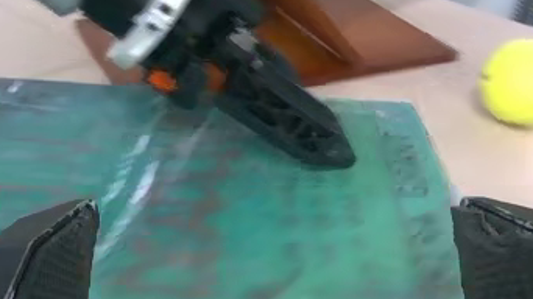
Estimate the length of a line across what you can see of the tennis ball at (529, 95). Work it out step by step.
Actual size ≈ 5.8 cm
Edge pixels: (529, 39), (529, 126)
Apparent size = 126 - 39 = 87 px
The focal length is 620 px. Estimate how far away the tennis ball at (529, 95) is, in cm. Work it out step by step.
Depth = focal length * actual size / apparent size = 620 * 5.8 / 87 = 41.3 cm
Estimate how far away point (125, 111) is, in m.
0.309
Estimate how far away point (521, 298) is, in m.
0.078
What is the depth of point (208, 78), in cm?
30.0
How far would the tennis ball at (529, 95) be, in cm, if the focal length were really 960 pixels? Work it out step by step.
Depth = focal length * actual size / apparent size = 960 * 5.8 / 87 = 64.0 cm
